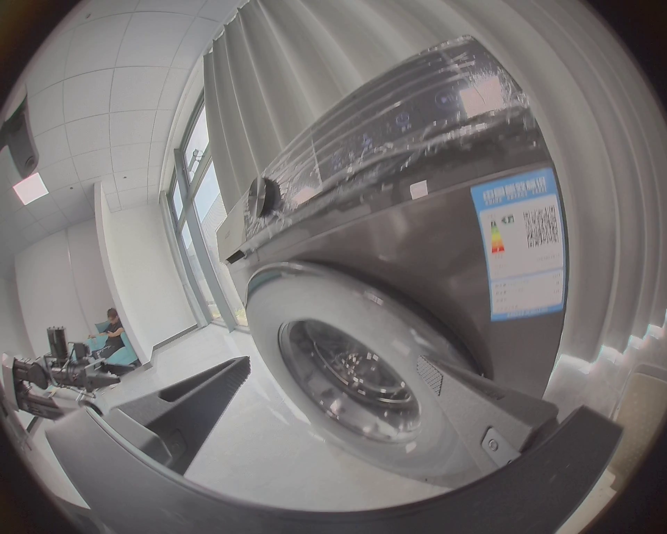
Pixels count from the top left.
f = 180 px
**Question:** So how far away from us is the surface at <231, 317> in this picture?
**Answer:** 230.3 cm

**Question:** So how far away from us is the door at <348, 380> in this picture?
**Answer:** 40.3 cm

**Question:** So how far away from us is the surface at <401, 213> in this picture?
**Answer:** 14.0 cm

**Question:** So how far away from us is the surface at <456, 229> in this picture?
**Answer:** 11.8 cm

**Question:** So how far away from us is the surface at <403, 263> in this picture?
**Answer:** 15.5 cm

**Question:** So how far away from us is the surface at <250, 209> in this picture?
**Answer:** 26.1 cm

